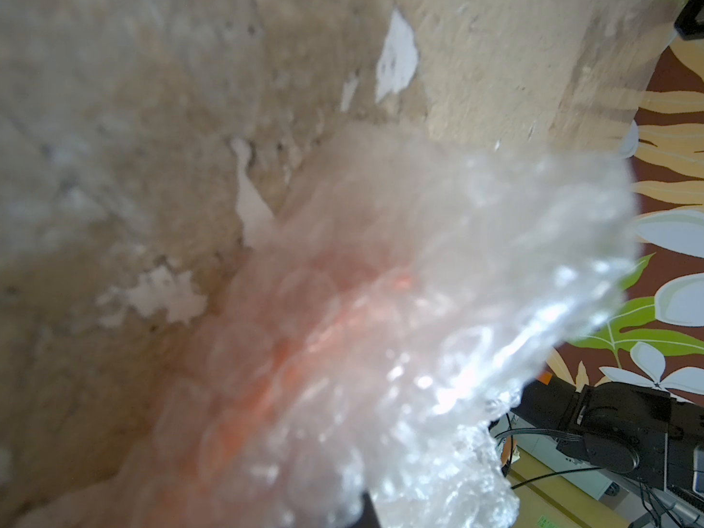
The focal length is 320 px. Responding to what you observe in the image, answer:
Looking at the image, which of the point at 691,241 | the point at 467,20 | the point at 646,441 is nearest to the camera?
the point at 467,20

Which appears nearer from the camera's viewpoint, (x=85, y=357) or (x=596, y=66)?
(x=85, y=357)

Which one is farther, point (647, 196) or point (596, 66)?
point (647, 196)

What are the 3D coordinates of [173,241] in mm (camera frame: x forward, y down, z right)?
(48, -3, -27)

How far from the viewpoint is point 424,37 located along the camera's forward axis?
2.90 inches

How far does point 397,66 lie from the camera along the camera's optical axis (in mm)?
71

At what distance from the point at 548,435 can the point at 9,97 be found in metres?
0.487

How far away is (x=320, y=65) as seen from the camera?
57 mm

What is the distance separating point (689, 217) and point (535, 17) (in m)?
0.586

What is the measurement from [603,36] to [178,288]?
0.775 feet

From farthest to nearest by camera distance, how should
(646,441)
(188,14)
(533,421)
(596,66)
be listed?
(533,421) → (646,441) → (596,66) → (188,14)

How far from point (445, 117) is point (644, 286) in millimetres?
656

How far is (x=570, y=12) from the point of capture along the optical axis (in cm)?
13.2

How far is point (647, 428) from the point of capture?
12.54 inches

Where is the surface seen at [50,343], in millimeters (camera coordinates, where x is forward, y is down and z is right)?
(40, 10, -40)

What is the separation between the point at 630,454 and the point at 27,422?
44.4 centimetres

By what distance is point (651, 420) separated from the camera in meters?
0.327

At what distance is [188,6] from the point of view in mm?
40

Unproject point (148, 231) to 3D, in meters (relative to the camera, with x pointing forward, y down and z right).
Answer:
(0.045, -0.004, -0.029)

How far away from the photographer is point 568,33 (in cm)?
13.9

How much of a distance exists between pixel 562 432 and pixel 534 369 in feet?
1.198

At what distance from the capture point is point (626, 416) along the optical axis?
33.4 centimetres

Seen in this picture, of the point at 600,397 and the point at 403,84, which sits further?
the point at 600,397
